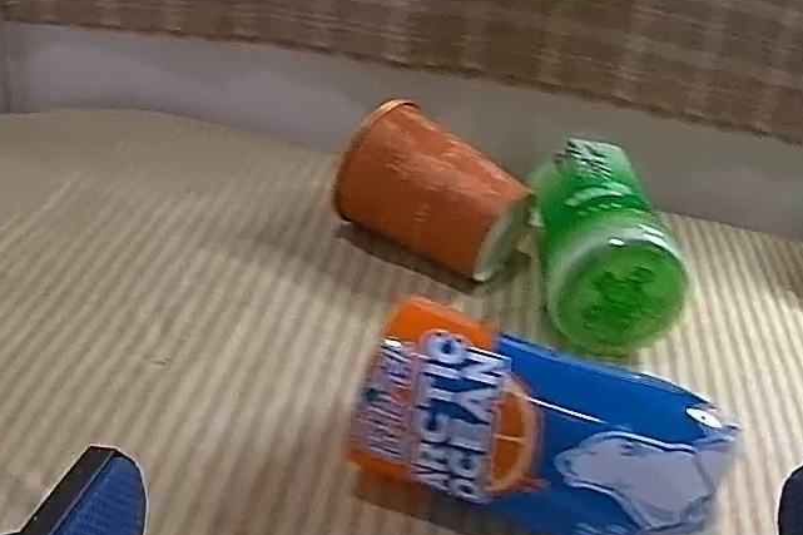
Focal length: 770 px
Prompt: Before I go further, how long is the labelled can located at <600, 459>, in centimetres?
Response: 12cm

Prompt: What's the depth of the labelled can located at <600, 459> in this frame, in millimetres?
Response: 227mm

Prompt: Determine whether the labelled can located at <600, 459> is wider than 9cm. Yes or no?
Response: No

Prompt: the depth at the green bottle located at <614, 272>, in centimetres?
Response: 33cm

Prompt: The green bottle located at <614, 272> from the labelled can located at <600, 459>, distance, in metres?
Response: 0.12m

